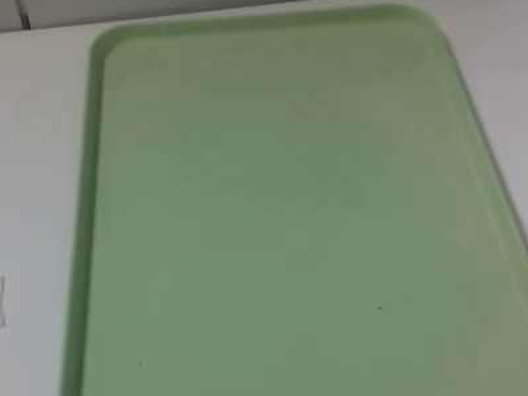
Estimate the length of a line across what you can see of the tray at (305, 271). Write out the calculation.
Actual size ≈ 26.6 cm
Opposite edges: (75, 241), (512, 216)
Apparent size = √((512 − 75)² + (241 − 216)²) = 438 px
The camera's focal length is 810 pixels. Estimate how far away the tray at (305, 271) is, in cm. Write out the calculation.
Distance from the camera = focal length × actual size ÷ apparent size = 810 × 26.6 ÷ 438 = 49.2 cm
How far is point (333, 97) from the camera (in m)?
0.58
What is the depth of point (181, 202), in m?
0.52
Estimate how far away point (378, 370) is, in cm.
43.4
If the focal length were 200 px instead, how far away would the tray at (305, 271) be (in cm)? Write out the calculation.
Distance from the camera = focal length × actual size ÷ apparent size = 200 × 26.6 ÷ 438 = 12.1 cm
